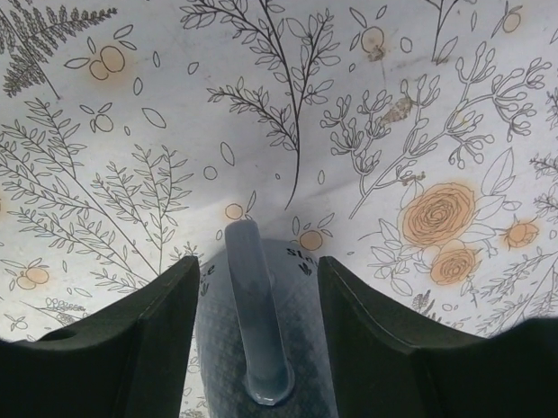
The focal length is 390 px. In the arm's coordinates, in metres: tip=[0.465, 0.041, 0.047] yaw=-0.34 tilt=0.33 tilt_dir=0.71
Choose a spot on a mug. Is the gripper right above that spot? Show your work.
Mug: at (260, 365)
Where the gripper would land: (259, 254)
Gap right in the image ~ -0.006 m
Gap up in the image ~ -0.017 m
Image right, in the arm's axes = (cos(yaw), sin(yaw)) = (cos(-0.34), sin(-0.34)) = (0.943, -0.333)
Image up, in the arm's axes = (-sin(yaw), cos(yaw)) = (0.333, 0.943)
Move = gap right * image right + gap up * image up = -0.006 * (0.943, -0.333) + (-0.017) * (0.333, 0.943) = (-0.011, -0.014) m
Target = tip + move = (0.465, 0.041) + (-0.011, -0.014) = (0.454, 0.027) m
Distance to move = sqrt((-0.011)**2 + (-0.014)**2) = 0.018 m
Lined up (within 0.02 m)? 0.018 < 0.02, so yes
